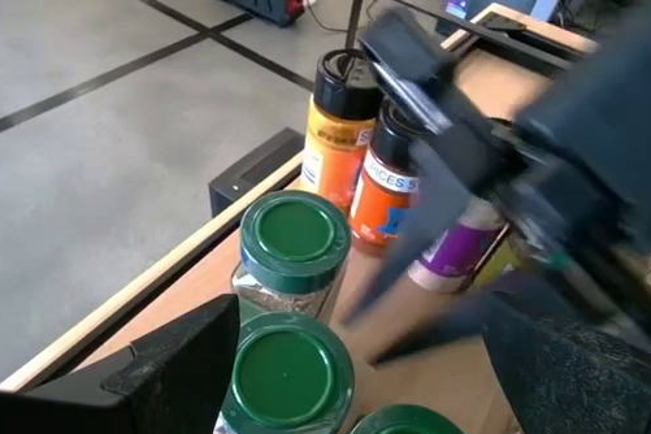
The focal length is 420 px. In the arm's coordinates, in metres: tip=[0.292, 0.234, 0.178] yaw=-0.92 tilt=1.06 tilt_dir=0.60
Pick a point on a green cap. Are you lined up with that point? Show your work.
Green cap: at (295, 226)
Where the gripper would land if lowered straight down: (339, 365)
Gap right in the image ~ -0.016 m
Gap up in the image ~ 0.055 m
Image right, in the arm's axes = (cos(yaw), sin(yaw)) = (cos(-0.92), sin(-0.92)) = (0.606, -0.796)
Image up, in the arm's axes = (-sin(yaw), cos(yaw)) = (0.796, 0.606)
Move = gap right * image right + gap up * image up = -0.016 * (0.606, -0.796) + 0.055 * (0.796, 0.606) = (0.034, 0.046) m
Goal = tip + move = (0.292, 0.234) + (0.034, 0.046) = (0.326, 0.280) m
Distance to move = sqrt(0.034**2 + 0.046**2) = 0.057 m
Lined up (within 0.02 m)? 0.057 >= 0.02, so no
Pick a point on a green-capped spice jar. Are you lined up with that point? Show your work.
Green-capped spice jar: at (286, 403)
Where the gripper would land if lowered straight down: (339, 365)
Gap right in the image ~ -0.016 m
Gap up in the image ~ -0.013 m
Image right, in the arm's axes = (cos(yaw), sin(yaw)) = (cos(-0.92), sin(-0.92)) = (0.606, -0.796)
Image up, in the arm's axes = (-sin(yaw), cos(yaw)) = (0.796, 0.606)
Move = gap right * image right + gap up * image up = -0.016 * (0.606, -0.796) + (-0.013) * (0.796, 0.606) = (-0.020, 0.005) m
Goal = tip + move = (0.292, 0.234) + (-0.020, 0.005) = (0.272, 0.239) m
Distance to move = sqrt((-0.020)**2 + 0.005**2) = 0.021 m
Lined up (within 0.02 m)? 0.021 >= 0.02, so no
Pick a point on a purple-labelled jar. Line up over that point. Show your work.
Purple-labelled jar: at (439, 270)
Where the gripper would land if lowered straight down: (339, 365)
Gap right in the image ~ 0.077 m
Gap up in the image ~ 0.100 m
Image right, in the arm's axes = (cos(yaw), sin(yaw)) = (cos(-0.92), sin(-0.92)) = (0.606, -0.796)
Image up, in the arm's axes = (-sin(yaw), cos(yaw)) = (0.796, 0.606)
Move = gap right * image right + gap up * image up = 0.077 * (0.606, -0.796) + 0.100 * (0.796, 0.606) = (0.126, -0.001) m
Goal = tip + move = (0.292, 0.234) + (0.126, -0.001) = (0.418, 0.233) m
Distance to move = sqrt(0.126**2 + (-0.001)**2) = 0.126 m
Lined up to begin with (within 0.02 m)? 0.126 >= 0.02, so no
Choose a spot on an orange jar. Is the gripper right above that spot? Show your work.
Orange jar: at (387, 181)
Where the gripper would land if lowered straight down: (339, 365)
Gap right in the image ~ 0.037 m
Gap up in the image ~ 0.126 m
Image right, in the arm's axes = (cos(yaw), sin(yaw)) = (cos(-0.92), sin(-0.92)) = (0.606, -0.796)
Image up, in the arm's axes = (-sin(yaw), cos(yaw)) = (0.796, 0.606)
Move = gap right * image right + gap up * image up = 0.037 * (0.606, -0.796) + 0.126 * (0.796, 0.606) = (0.123, 0.047) m
Goal = tip + move = (0.292, 0.234) + (0.123, 0.047) = (0.415, 0.281) m
Distance to move = sqrt(0.123**2 + 0.047**2) = 0.132 m
Lined up (within 0.02 m)? 0.132 >= 0.02, so no
